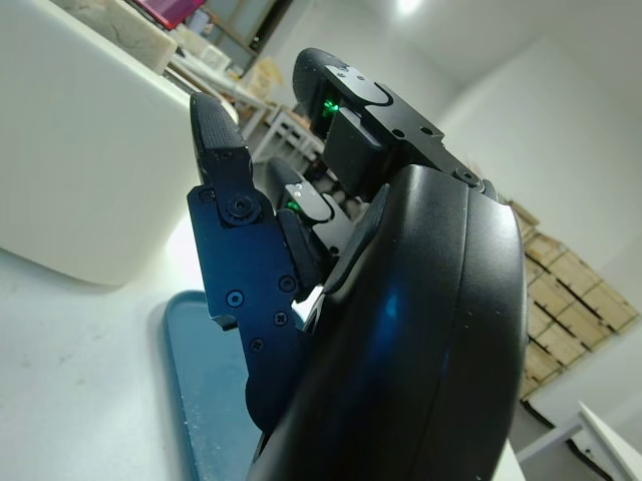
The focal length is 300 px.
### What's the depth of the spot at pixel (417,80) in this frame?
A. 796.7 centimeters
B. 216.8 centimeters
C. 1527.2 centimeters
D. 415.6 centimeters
D

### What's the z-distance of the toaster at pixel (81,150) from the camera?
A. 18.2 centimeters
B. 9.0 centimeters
A

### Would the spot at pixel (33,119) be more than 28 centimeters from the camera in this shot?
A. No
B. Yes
A

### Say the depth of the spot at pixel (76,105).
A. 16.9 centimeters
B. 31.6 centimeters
A

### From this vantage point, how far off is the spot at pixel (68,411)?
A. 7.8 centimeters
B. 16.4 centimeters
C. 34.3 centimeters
B

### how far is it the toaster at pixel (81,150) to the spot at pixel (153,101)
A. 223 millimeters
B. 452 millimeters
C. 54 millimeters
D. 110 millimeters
C

